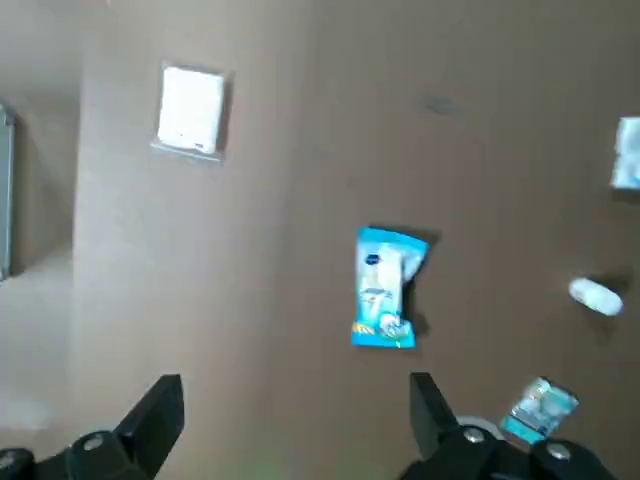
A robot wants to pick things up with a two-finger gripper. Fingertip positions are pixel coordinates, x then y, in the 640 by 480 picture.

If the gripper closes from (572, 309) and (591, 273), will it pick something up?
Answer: No

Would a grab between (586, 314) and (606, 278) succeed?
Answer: Yes

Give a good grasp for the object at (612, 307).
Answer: [[582, 312], [605, 279]]

